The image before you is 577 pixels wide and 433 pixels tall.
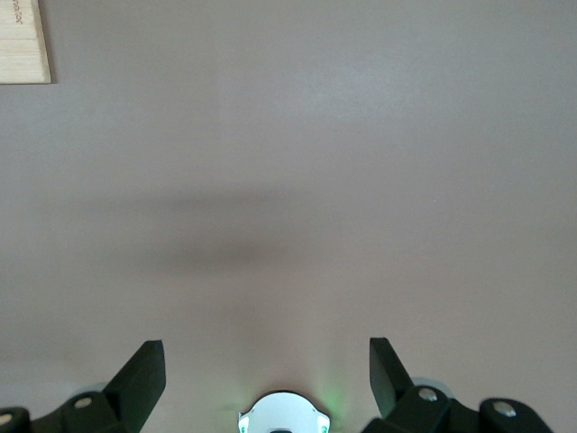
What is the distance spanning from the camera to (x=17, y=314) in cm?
68.5

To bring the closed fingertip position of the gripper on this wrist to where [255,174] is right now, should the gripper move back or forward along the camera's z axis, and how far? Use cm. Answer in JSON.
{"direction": "forward", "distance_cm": 44.1}

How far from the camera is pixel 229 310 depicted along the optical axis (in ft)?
2.19

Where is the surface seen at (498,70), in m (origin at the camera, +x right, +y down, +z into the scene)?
(0.333, -0.236, 0.554)

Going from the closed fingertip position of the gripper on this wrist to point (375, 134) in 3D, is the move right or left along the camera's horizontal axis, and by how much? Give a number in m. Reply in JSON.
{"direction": "right", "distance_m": 0.153}

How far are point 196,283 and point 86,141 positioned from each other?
317 millimetres

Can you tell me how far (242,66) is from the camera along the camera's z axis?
564 mm

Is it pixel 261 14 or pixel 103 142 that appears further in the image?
pixel 103 142

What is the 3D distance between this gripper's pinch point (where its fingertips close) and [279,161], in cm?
46.2

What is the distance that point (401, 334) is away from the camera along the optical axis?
67.0cm

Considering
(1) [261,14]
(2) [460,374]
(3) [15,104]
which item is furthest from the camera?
(2) [460,374]

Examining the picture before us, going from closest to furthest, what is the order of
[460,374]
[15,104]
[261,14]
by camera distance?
1. [261,14]
2. [15,104]
3. [460,374]

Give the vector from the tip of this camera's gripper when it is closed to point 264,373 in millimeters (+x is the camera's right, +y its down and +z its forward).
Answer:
(-42, 253, 537)

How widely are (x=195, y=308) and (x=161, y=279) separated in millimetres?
84

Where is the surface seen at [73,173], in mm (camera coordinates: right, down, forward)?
(-386, -79, 614)

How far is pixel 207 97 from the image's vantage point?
577 mm

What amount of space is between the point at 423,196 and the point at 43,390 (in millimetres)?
856

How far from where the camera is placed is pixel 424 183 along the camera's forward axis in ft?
1.97

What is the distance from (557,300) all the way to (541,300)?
30 mm

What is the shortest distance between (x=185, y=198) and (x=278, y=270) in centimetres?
21.2

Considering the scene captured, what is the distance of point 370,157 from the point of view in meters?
0.59

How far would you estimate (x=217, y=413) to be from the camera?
728 mm

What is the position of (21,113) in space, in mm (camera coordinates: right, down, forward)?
(-462, -179, 592)

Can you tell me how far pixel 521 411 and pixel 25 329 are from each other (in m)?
0.86

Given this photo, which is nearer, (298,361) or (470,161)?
(470,161)

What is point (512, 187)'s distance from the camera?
59.8 centimetres

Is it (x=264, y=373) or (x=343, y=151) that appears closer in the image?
(x=343, y=151)
